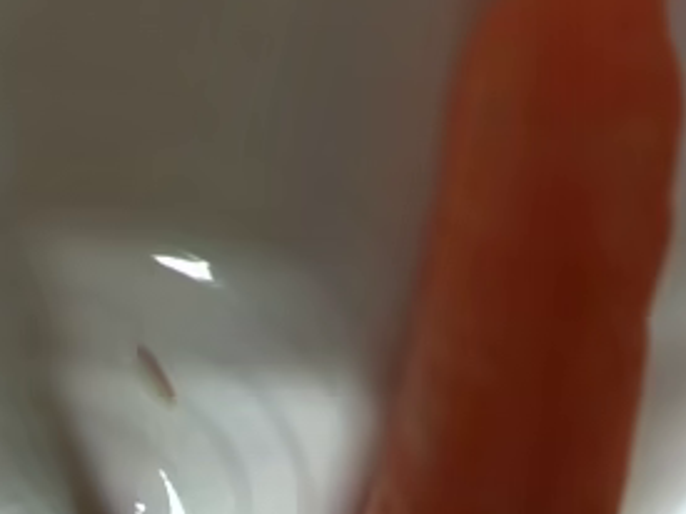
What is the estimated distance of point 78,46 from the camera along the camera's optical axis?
0.063 m

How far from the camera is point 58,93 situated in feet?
0.213

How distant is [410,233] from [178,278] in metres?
0.021

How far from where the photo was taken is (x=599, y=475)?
0.255ft

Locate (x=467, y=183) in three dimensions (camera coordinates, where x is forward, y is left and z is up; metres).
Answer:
(0.068, -0.010, 0.006)

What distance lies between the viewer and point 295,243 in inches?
2.84

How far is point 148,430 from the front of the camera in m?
0.083

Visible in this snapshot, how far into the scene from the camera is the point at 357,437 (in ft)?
0.272

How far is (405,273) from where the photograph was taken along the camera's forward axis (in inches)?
2.89

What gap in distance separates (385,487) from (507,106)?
40mm

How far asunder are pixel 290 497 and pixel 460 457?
0.023 meters

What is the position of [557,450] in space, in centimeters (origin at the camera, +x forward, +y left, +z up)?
(7.3, -2.0, -1.8)

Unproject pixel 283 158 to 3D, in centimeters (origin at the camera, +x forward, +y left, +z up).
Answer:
(6.8, 0.5, 0.8)

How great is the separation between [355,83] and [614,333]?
3.2 cm

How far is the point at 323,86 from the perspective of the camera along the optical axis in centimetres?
6.6

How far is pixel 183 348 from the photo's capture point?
0.078m

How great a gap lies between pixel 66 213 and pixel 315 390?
0.029m
